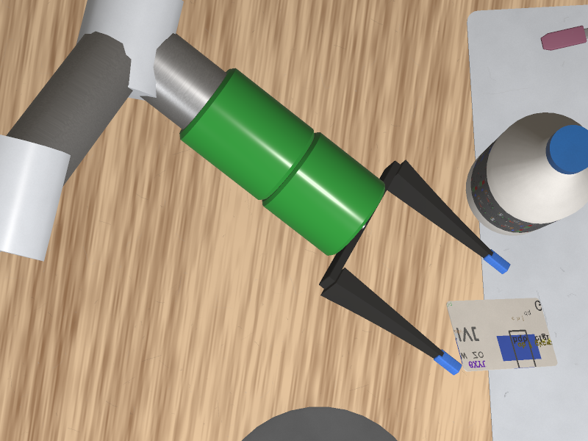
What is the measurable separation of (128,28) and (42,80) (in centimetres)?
24.4

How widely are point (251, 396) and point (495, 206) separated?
267 mm

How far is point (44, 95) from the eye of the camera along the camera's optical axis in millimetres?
1131

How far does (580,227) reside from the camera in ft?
4.508

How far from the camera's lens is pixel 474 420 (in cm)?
136.7

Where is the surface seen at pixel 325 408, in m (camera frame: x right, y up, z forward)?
(0.025, -0.149, 1.350)

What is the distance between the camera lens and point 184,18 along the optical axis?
4.556 ft

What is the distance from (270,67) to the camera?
1.386 meters

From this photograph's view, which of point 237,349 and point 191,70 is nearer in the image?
point 191,70

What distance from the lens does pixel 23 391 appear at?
136.8 cm

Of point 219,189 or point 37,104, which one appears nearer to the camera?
point 37,104

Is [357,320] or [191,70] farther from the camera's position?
[357,320]

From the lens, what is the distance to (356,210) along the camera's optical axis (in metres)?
1.188

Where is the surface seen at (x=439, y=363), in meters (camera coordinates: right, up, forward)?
(0.103, -0.101, 1.206)

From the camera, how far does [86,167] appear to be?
1.380m

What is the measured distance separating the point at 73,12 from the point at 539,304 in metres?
0.447

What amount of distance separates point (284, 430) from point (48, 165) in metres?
0.365
